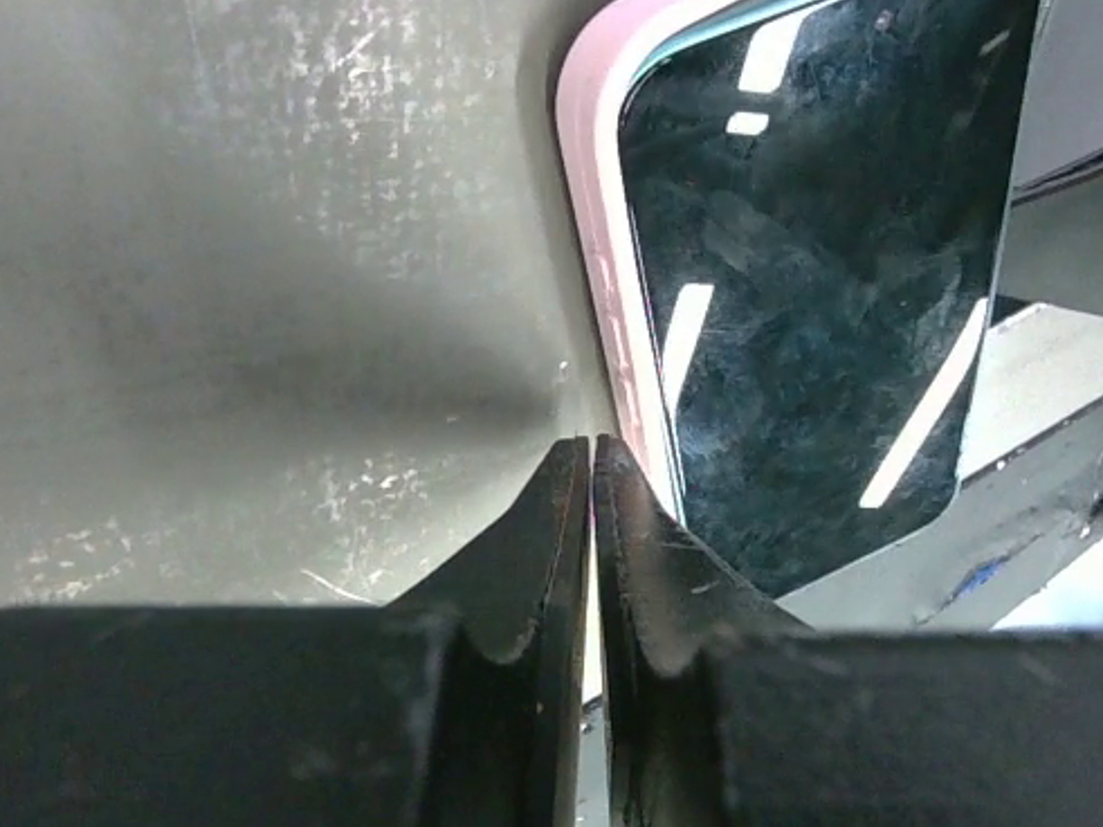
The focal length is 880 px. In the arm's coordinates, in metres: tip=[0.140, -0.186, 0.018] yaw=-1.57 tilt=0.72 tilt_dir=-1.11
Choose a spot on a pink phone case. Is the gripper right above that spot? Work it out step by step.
Pink phone case: at (645, 19)
Going straight down, the gripper lands at: (560, 435)
Offset right in the picture ~ 0.005 m
Offset up in the picture ~ 0.072 m
Picture right, in the arm's axes = (cos(yaw), sin(yaw)) = (cos(-1.57), sin(-1.57)) = (0.001, -1.000)
Picture up, in the arm's axes = (-sin(yaw), cos(yaw)) = (1.000, 0.001)
Move = offset right * picture right + offset up * picture up = 0.005 * (0.001, -1.000) + 0.072 * (1.000, 0.001) = (0.072, -0.005) m
New position = tip + move = (0.140, -0.186) + (0.072, -0.005) = (0.212, -0.191) m
Length of the move = sqrt(0.072**2 + (-0.005)**2) = 0.072 m
Lined up (within 0.02 m)? 0.072 >= 0.02, so no
